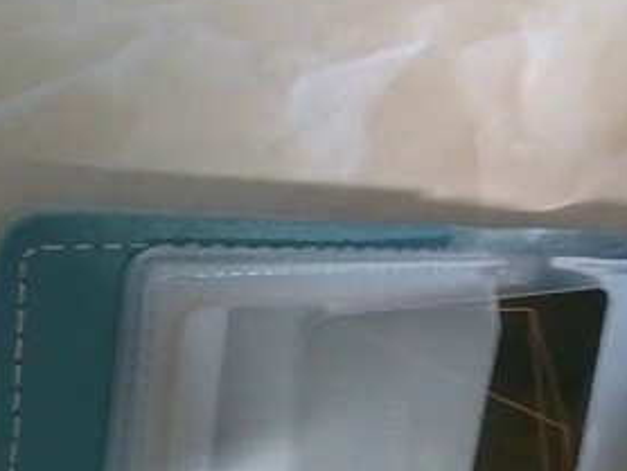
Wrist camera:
How far is the spot at (x=41, y=95) from the credit card at (x=528, y=445)? 0.087 m
what is distance of the stitched panel at (x=50, y=445) to the camera 0.099 m
How far from the camera would you say the spot at (x=585, y=393) is? 0.140 m
need distance the stitched panel at (x=50, y=445) to the spot at (x=585, y=111) 0.090 m
Tell me the distance between the spot at (x=359, y=52) and the spot at (x=116, y=296). 0.042 m
